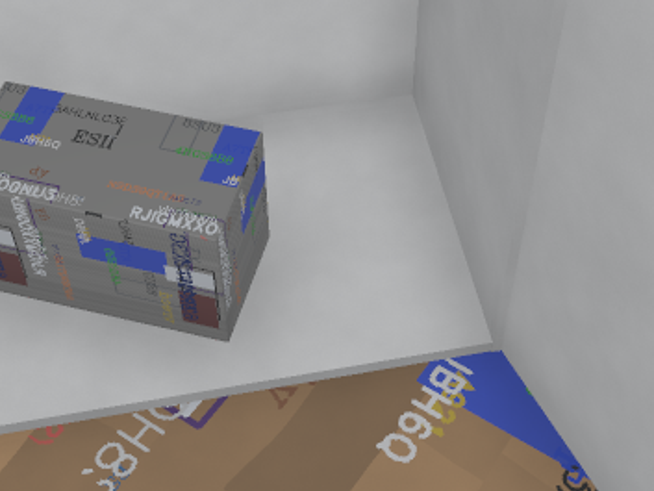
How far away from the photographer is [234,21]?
60.9cm

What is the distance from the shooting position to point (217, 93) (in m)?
0.647

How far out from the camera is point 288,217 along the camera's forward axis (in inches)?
24.43

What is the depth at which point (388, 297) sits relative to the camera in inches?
23.20

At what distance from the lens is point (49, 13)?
0.584 metres

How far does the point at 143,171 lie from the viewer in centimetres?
53.5
